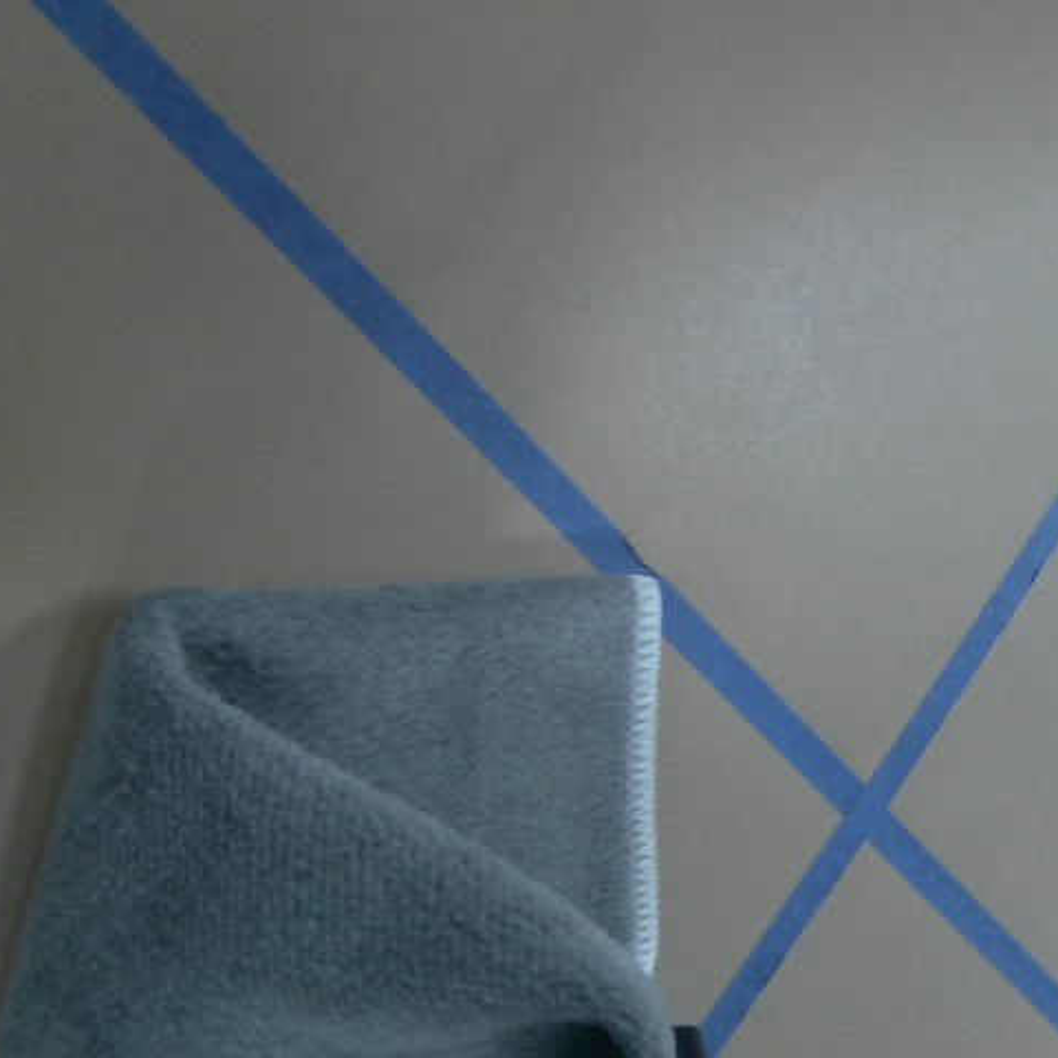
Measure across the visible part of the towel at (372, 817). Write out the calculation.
Physical span ≈ 12.0 cm
Opposite edges: (58, 817), (651, 817)
Span in the image = 651 − 58 = 593 px
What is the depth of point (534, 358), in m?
0.220
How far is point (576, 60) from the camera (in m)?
0.222
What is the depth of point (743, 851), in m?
0.249
